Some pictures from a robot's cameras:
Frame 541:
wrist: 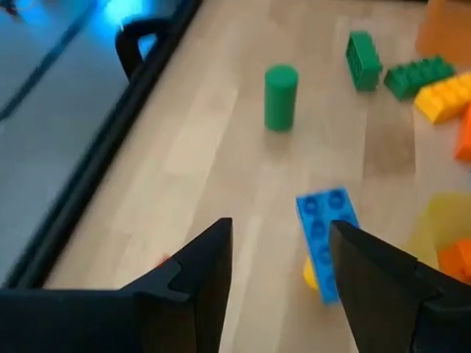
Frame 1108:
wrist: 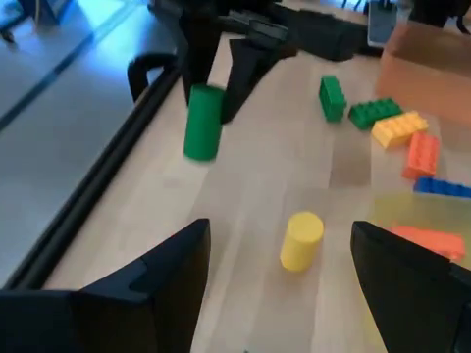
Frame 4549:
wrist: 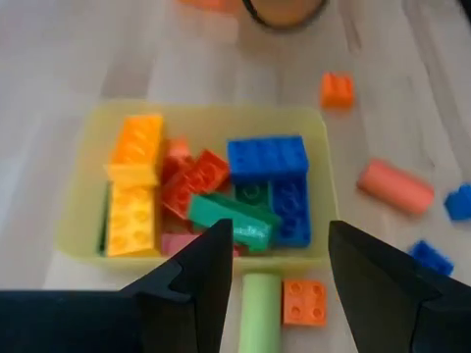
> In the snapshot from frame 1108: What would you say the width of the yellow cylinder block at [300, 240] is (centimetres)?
2.7
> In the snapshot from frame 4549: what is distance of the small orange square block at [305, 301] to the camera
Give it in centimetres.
22.9
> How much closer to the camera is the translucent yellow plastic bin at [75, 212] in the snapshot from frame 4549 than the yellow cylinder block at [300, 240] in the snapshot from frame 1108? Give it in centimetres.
3.8
